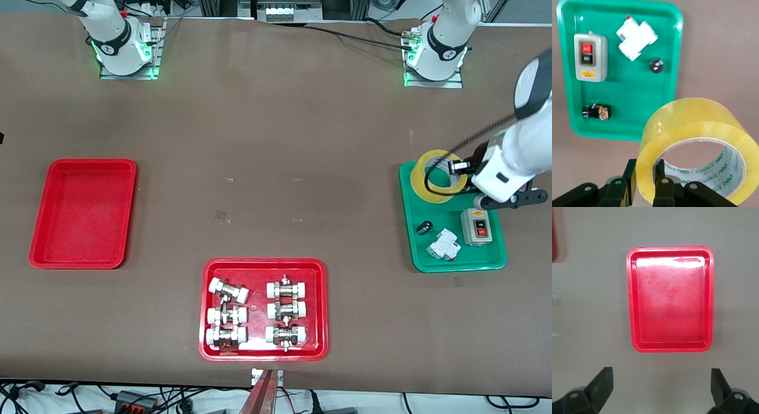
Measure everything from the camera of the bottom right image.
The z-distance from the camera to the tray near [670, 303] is 55.1 cm.
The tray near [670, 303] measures 26.6 cm across.
